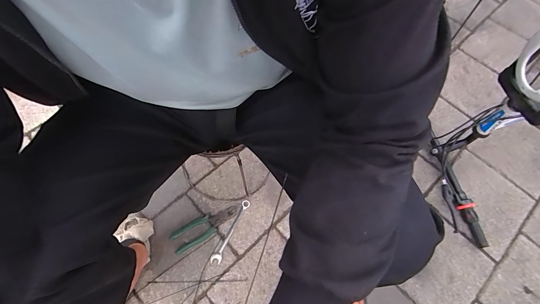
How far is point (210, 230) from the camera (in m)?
0.782
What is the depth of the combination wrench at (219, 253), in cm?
79.3
